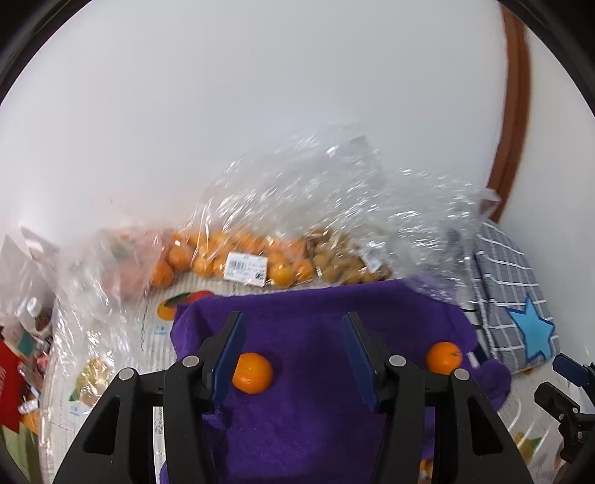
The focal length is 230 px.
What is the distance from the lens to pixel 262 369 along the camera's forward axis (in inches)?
7.41

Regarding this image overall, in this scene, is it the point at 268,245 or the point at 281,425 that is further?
the point at 268,245

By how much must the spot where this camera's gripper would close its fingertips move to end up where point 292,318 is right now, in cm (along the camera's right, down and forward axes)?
(-0.1, 3.3, 12.4)

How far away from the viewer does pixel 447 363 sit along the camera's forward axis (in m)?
0.19

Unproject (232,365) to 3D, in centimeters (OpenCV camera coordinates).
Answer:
(-2.5, 4.3, 8.3)

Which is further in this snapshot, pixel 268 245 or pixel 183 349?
pixel 268 245

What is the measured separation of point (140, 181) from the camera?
0.958 ft

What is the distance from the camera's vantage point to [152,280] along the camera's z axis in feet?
0.84

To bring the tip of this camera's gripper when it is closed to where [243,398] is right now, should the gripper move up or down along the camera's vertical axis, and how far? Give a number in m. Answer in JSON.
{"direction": "down", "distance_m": 0.099}

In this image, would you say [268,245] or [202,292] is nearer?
[202,292]

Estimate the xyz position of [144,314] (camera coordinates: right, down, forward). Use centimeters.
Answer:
(-19.2, 7.1, 24.3)

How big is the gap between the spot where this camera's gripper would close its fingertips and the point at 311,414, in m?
0.12

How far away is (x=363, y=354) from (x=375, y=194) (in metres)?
0.26

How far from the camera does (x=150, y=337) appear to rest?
22.5 cm

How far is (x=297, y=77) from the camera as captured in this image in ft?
0.83

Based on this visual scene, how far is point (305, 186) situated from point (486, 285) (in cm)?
32.7

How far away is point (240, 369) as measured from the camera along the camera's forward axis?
0.18 m

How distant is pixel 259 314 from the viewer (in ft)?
0.80

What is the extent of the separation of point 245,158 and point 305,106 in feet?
0.41

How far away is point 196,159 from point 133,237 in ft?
0.49

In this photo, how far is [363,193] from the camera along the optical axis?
30.2 cm

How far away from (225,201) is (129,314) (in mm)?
195

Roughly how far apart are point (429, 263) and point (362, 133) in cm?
23.2

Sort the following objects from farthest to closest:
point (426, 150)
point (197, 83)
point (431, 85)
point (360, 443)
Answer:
point (426, 150) > point (431, 85) > point (197, 83) > point (360, 443)

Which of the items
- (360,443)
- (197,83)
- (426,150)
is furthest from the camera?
(426,150)

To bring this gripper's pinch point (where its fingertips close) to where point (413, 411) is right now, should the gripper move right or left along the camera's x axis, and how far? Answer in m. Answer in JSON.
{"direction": "right", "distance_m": 0.036}

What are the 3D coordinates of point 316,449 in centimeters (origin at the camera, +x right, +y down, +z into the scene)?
(2.0, 17.0, 15.1)
